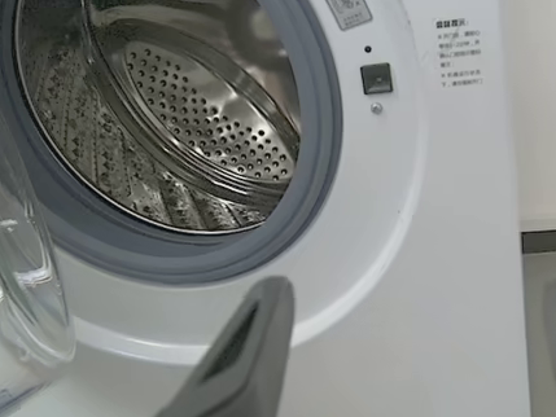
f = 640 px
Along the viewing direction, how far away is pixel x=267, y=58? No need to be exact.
Around 89 cm.
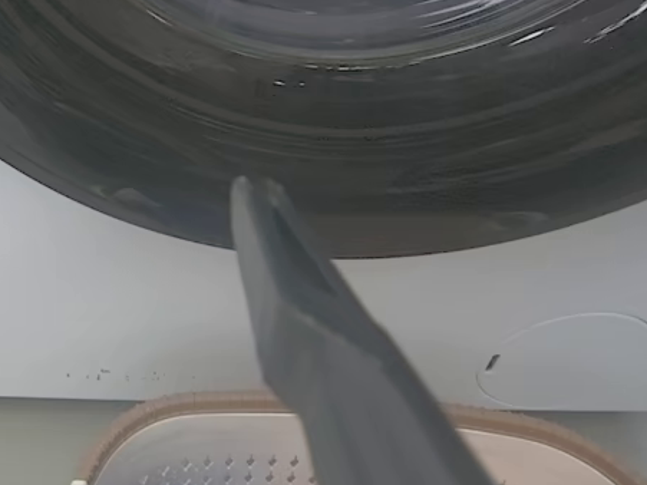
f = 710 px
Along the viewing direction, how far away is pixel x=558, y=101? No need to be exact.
Around 34 cm.
